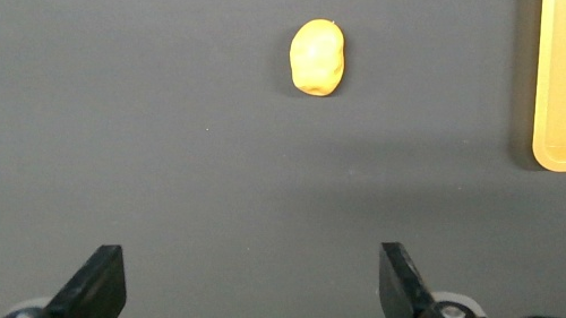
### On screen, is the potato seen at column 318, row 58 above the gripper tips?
Yes.

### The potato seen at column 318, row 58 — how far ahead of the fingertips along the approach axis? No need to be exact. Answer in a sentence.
Looking down the gripper's axis, the fingertips are behind the potato seen at column 318, row 58 by 15 in.

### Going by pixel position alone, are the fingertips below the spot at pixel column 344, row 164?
Yes.

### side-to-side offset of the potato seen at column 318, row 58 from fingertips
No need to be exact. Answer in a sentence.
Taken left-right from the claw, the potato seen at column 318, row 58 is located 2 in to the right.

